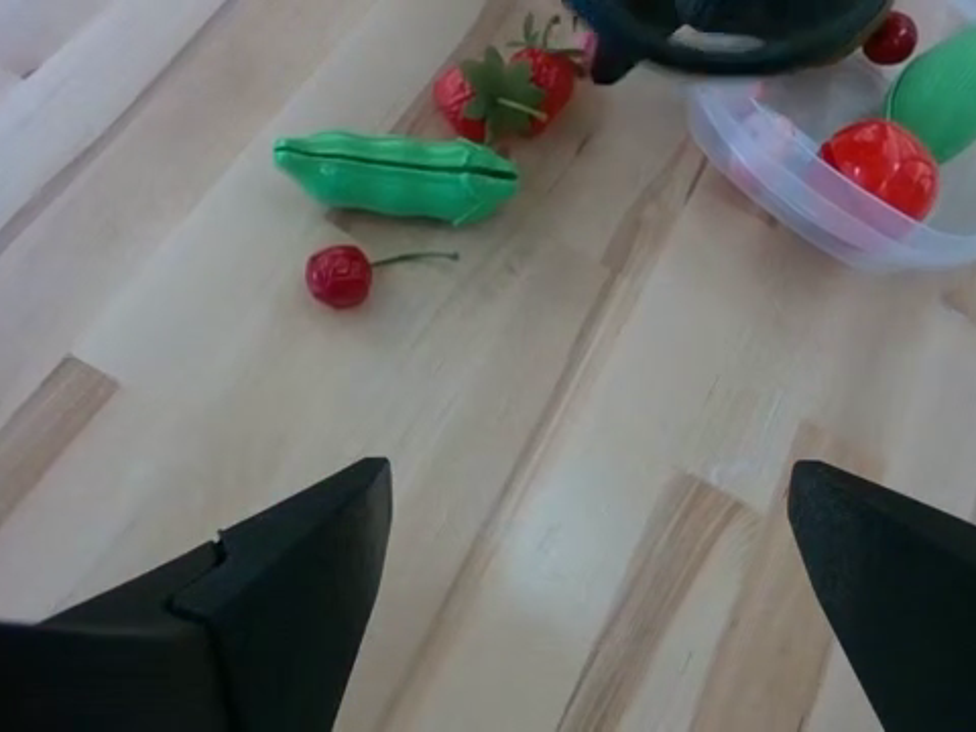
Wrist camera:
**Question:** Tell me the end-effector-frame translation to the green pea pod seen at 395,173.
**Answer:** 64 millimeters left; 41 millimeters up; 168 millimeters forward

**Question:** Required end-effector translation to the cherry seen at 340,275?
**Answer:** 83 millimeters left; 6 millimeters up; 147 millimeters forward

